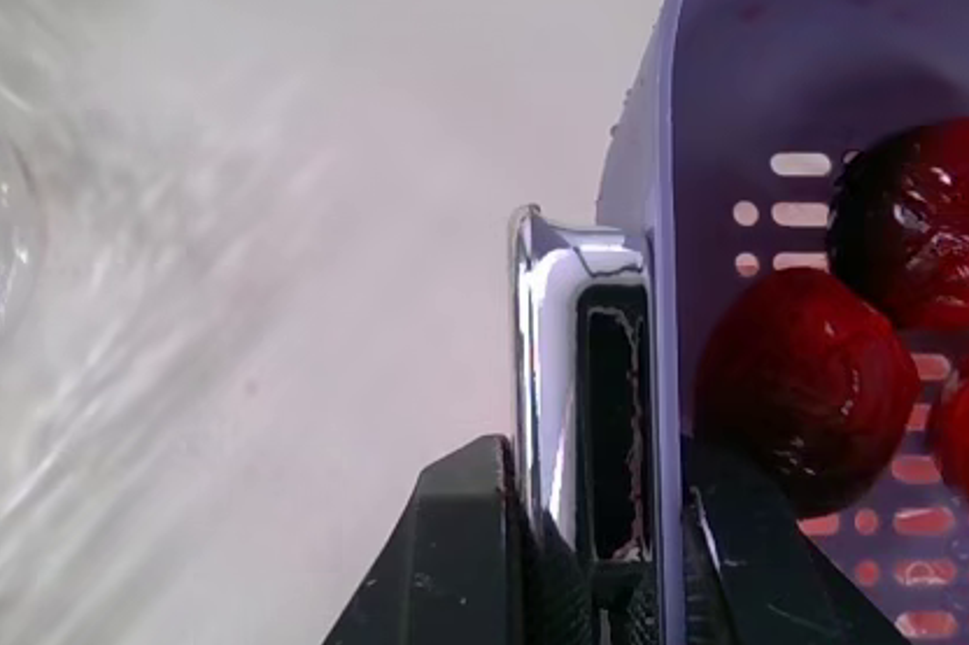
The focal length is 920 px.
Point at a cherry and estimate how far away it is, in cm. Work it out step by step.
Pixel: (809, 385)
Opposite edges: (721, 322), (891, 453)
Span in pixels = √((891 − 721)² + (453 − 322)²) = 215 px
Real span ≈ 2.7 cm
Depth = focal length × real span / span in pixels = 920 × 2.7 / 215 = 11.6 cm
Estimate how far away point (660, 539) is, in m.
0.07
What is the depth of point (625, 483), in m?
0.07
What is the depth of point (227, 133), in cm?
24.9
